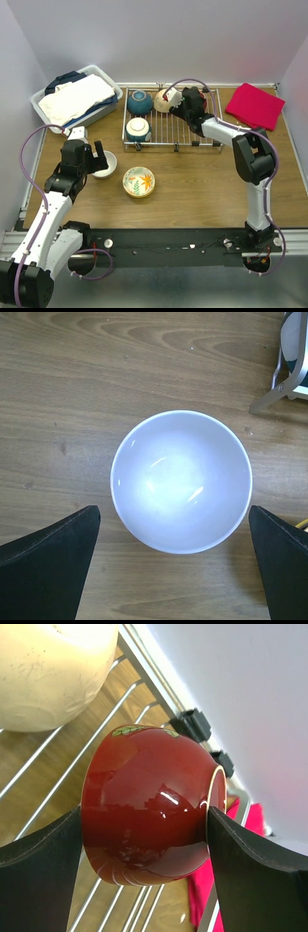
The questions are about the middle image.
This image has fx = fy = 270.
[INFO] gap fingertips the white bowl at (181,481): 4.4 in.
